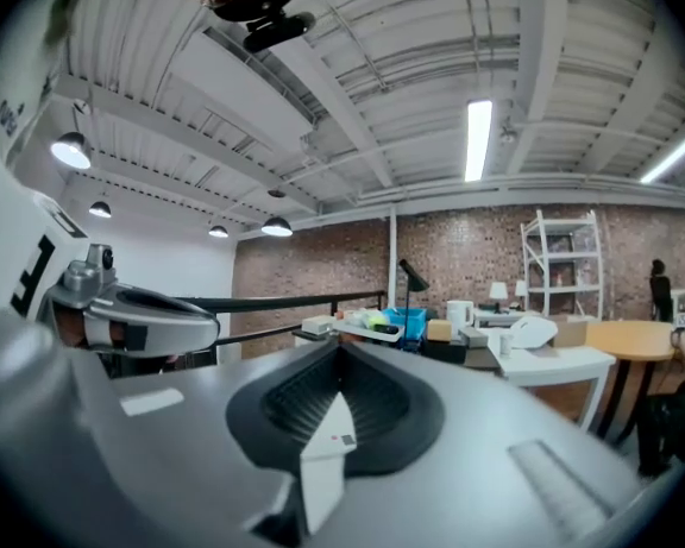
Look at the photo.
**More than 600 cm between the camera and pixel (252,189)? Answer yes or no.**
no

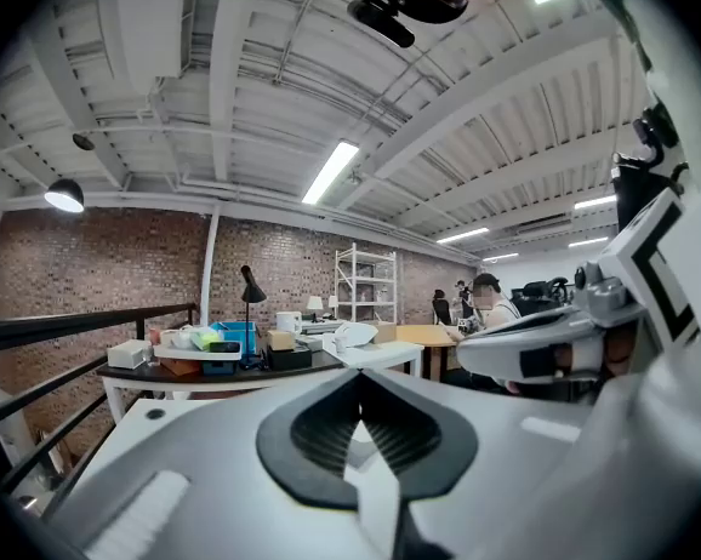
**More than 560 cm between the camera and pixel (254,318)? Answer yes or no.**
no

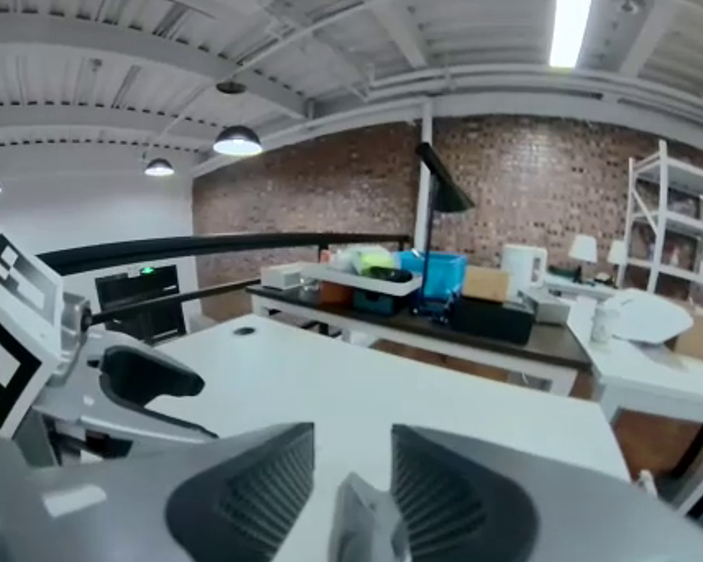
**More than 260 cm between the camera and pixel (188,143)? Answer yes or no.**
yes

